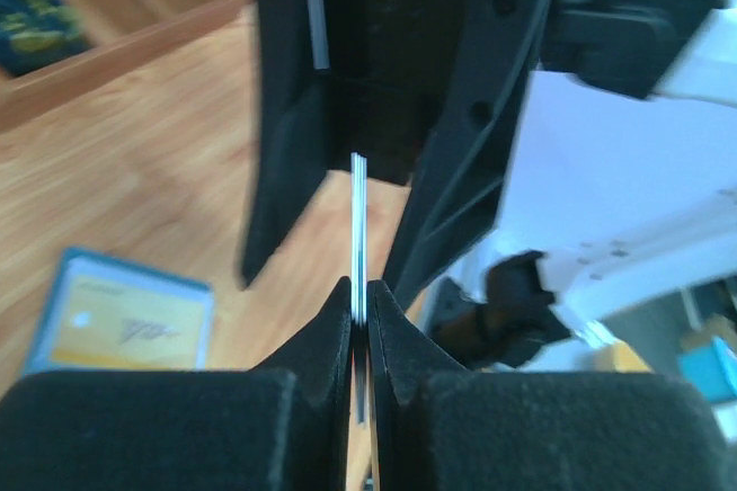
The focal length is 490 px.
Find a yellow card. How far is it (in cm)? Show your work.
Location: (131, 328)
Edge pixels: (60, 316), (197, 349)
Size in pixels = sqrt((197 - 60)^2 + (349 - 316)^2) = 141 px
True size: about 8.5 cm
Distance from the camera = focal length * true size / size in pixels = 490 * 8.5 / 141 = 29.5 cm
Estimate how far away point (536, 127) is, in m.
0.694
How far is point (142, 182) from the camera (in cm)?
39.2
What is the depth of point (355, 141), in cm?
21.5
